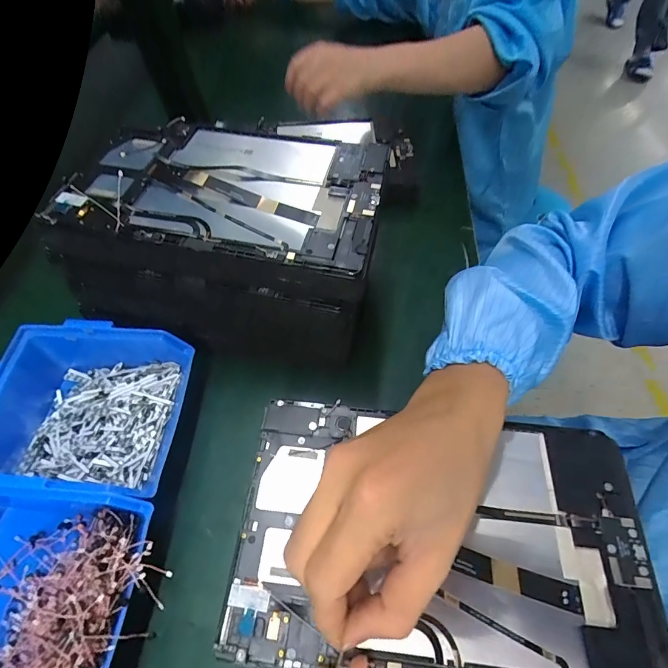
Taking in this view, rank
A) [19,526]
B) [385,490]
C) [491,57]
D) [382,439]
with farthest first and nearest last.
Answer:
1. [491,57]
2. [19,526]
3. [382,439]
4. [385,490]

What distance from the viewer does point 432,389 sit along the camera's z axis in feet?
0.800

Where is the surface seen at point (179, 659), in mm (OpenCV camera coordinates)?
(-100, 211, 254)

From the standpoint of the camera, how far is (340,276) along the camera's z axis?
258 mm

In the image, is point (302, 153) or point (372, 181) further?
point (302, 153)

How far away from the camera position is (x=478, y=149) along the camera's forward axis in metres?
0.594

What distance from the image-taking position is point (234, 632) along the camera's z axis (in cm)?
21.4

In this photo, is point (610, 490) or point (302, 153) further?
point (302, 153)

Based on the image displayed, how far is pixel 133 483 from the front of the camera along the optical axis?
11.72 inches

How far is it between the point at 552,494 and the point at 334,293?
19.3cm

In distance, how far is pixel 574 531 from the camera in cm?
24.0

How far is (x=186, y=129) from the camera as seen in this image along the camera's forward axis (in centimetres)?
34.5

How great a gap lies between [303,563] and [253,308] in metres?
0.174

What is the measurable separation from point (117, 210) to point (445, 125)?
1.448 feet

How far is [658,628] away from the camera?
21.3cm

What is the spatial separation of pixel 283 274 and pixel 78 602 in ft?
0.755

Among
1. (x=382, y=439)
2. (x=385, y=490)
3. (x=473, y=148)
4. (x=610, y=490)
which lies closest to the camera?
(x=385, y=490)

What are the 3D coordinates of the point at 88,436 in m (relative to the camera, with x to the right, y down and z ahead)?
(-0.197, 0.082, 0.314)

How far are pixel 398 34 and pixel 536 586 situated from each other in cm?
80.5

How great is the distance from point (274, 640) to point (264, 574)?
1.26 inches

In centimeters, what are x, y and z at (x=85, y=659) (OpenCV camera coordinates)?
(-13.5, 17.6, 21.3)

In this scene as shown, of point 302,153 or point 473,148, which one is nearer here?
point 302,153

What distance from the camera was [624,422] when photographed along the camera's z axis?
18.85 inches
